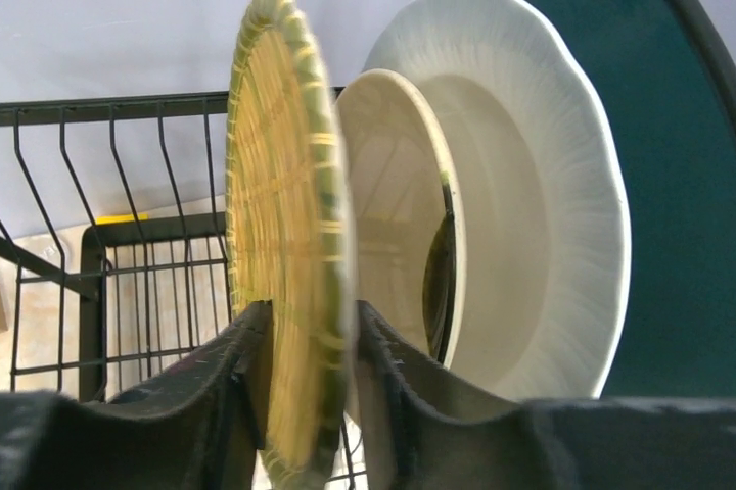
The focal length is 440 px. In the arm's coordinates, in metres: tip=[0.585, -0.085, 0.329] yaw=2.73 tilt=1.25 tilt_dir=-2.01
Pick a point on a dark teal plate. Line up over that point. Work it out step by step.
Dark teal plate: at (686, 204)
Spot straight below the gripper: (310, 308)
Gap right in the image ~ 0.079 m
Gap up in the image ~ 0.011 m
Image right, in the arm's axes = (cos(yaw), sin(yaw)) = (cos(2.73), sin(2.73)) = (-0.916, 0.400)
Image up, in the arm's axes = (-sin(yaw), cos(yaw)) = (-0.400, -0.916)
Move = gap right * image right + gap up * image up = 0.079 * (-0.916, 0.400) + 0.011 * (-0.400, -0.916) = (-0.077, 0.022) m
New position = tip + move = (0.585, -0.085) + (-0.077, 0.022) = (0.508, -0.063) m
Distance to move = sqrt((-0.077)**2 + 0.022**2) = 0.080 m
Lined up before the move (within 0.02 m)? 0.080 >= 0.02, so no
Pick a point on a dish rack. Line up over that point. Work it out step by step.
Dish rack: at (93, 104)
Spot straight below the gripper: (310, 308)
Gap right in the image ~ -0.107 m
Gap up in the image ~ 0.114 m
Image right, in the arm's axes = (cos(yaw), sin(yaw)) = (cos(2.73), sin(2.73)) = (-0.916, 0.400)
Image up, in the arm's axes = (-sin(yaw), cos(yaw)) = (-0.400, -0.916)
Move = gap right * image right + gap up * image up = -0.107 * (-0.916, 0.400) + 0.114 * (-0.400, -0.916) = (0.052, -0.147) m
New position = tip + move = (0.585, -0.085) + (0.052, -0.147) = (0.637, -0.232) m
Distance to move = sqrt(0.052**2 + (-0.147)**2) = 0.156 m
Lined up before the move (within 0.02 m)? 0.156 >= 0.02, so no
